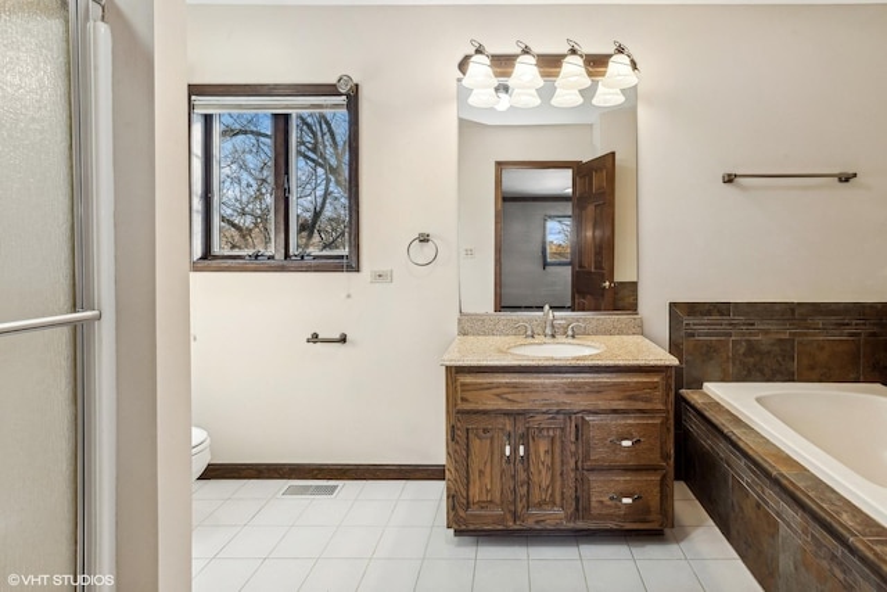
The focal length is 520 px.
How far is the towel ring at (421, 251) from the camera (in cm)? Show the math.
Edge pixels: (422, 232), (422, 267)
Physical size ≈ 18.7 cm
Size in pixels = 267 - 232 = 35 px
Distance = focal length × physical size / size in pixels = 520 × 18.7 / 35 = 277.8 cm
